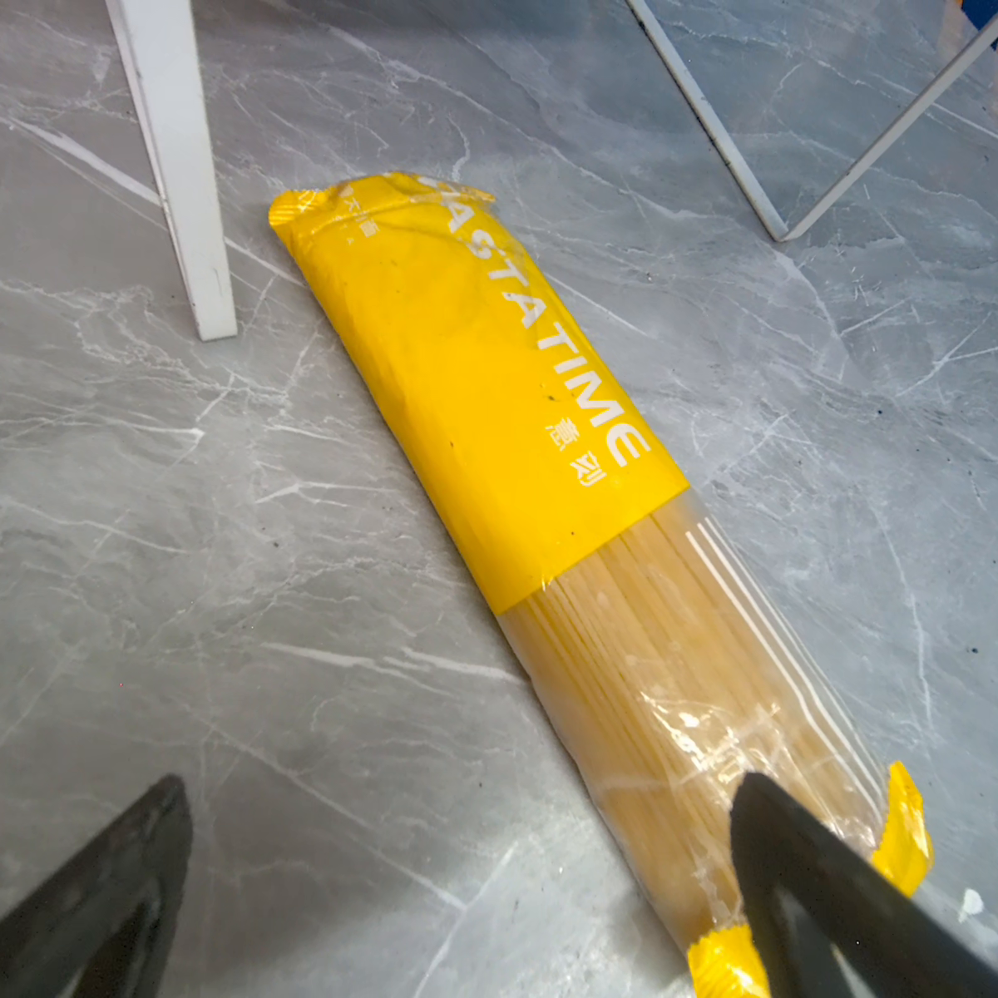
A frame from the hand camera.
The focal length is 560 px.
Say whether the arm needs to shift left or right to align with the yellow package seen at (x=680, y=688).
right
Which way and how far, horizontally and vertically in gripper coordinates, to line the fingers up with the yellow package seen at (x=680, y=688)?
right 59 mm and down 30 mm
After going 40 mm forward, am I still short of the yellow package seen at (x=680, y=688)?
yes
